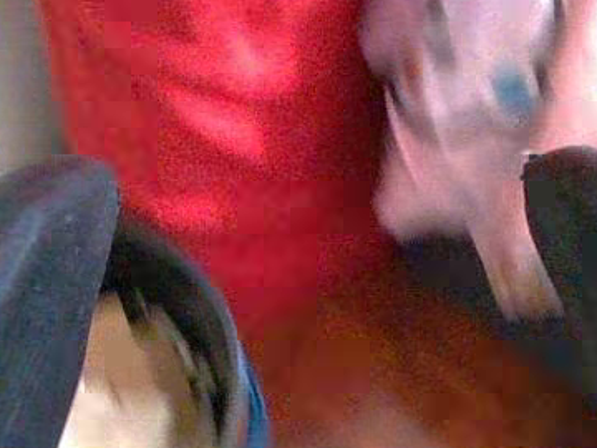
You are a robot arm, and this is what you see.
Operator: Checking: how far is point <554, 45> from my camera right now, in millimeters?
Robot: 472 mm
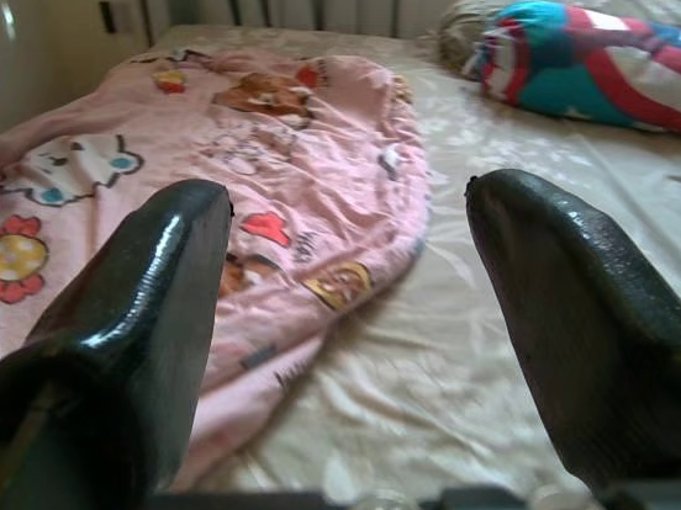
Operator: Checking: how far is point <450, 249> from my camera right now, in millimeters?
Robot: 635 mm
